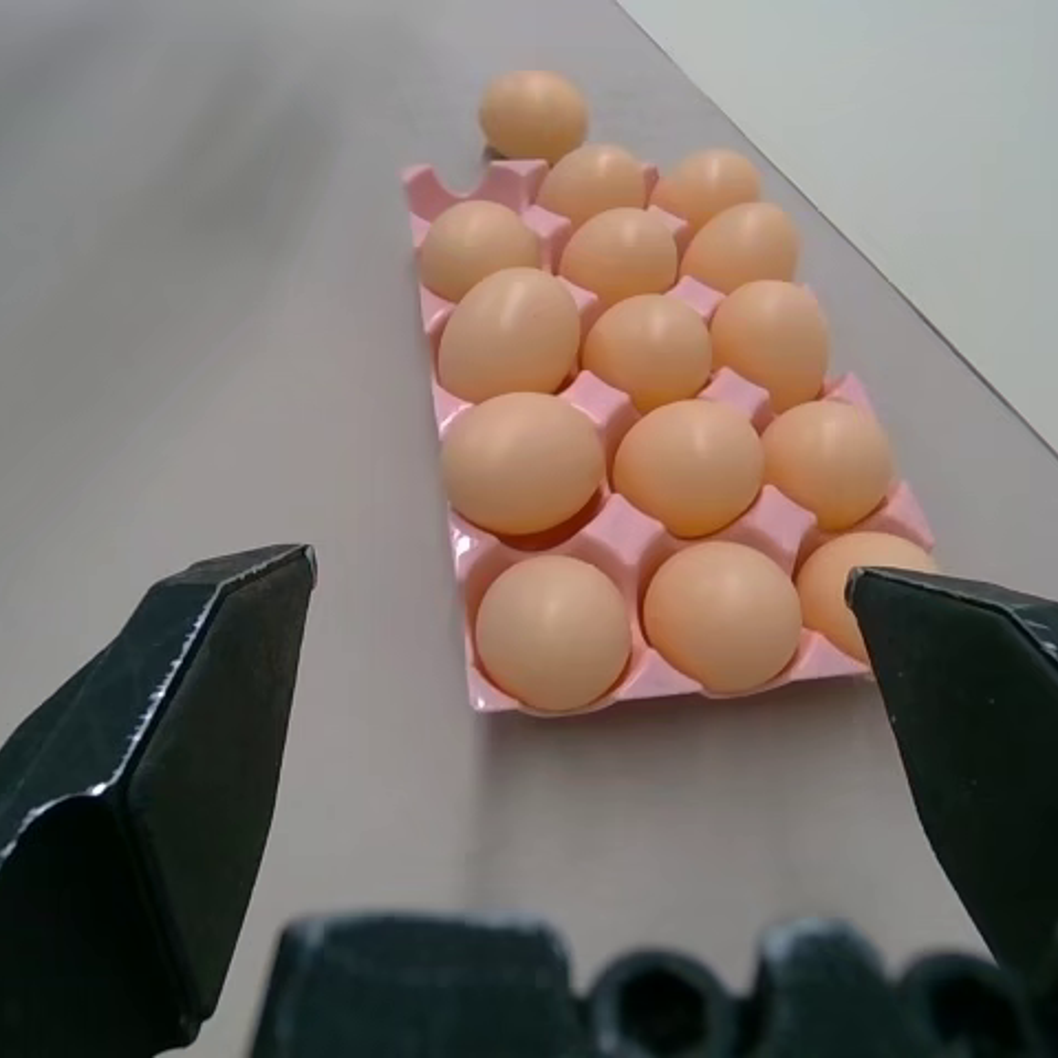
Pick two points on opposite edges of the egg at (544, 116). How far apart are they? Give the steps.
Actual size ≈ 5.0 cm
Edges: (479, 116), (589, 116)
Apparent size = 589 − 479 = 110 px
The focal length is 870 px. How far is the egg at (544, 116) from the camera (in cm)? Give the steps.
Distance from the camera = focal length × actual size / apparent size = 870 × 5.0 / 110 = 39.5 cm
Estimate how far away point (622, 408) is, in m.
0.265
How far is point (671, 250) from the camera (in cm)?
30.3
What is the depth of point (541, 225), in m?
0.323
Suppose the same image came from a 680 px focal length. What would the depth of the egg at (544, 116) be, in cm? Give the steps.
Distance from the camera = focal length × actual size / apparent size = 680 × 5.0 / 110 = 30.9 cm
